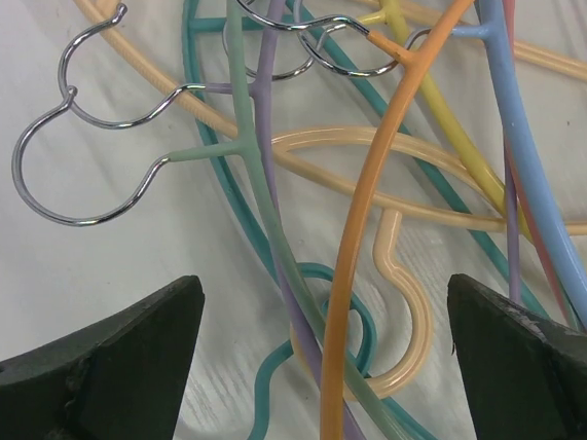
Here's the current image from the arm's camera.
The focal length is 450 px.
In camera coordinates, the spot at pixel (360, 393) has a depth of 16.9 centimetres.
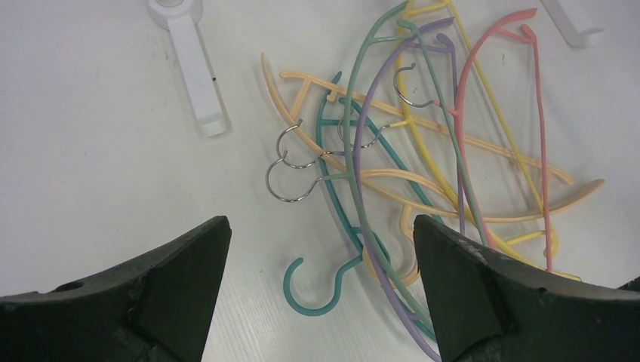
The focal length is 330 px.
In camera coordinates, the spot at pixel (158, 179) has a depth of 35.4 centimetres.
